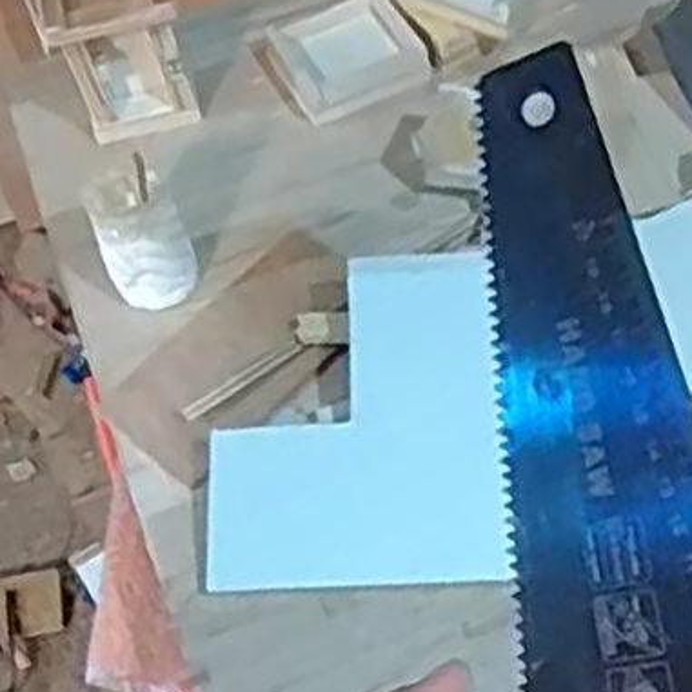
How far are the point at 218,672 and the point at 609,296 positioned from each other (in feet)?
1.85

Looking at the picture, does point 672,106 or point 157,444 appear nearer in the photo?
point 157,444

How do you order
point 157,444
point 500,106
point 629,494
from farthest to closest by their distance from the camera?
point 157,444
point 500,106
point 629,494

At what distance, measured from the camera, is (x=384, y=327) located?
2.955ft

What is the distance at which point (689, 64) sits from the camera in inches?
42.53

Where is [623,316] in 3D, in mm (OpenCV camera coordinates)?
(72, -7, 325)

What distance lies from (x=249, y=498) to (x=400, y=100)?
0.40m

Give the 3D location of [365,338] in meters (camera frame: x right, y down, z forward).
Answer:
(0.015, -0.004, 0.904)

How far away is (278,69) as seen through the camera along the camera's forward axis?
1.12 m

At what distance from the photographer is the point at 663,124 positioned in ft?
3.41

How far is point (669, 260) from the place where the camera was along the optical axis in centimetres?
89.7

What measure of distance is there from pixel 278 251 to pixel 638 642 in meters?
0.74

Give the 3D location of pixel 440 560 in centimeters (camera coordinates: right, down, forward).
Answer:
(6.3, 14.2, 81.9)

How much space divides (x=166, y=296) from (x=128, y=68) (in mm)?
226

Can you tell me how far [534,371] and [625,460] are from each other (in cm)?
3.4

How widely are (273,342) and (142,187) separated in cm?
14.6

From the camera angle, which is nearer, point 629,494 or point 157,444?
point 629,494

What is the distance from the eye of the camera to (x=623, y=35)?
1.13 meters

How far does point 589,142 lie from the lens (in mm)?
341

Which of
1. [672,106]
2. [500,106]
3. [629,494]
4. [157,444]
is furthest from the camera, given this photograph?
[672,106]

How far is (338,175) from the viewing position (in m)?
1.06

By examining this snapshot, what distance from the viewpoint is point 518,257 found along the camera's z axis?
0.34m

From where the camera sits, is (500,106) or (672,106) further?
(672,106)
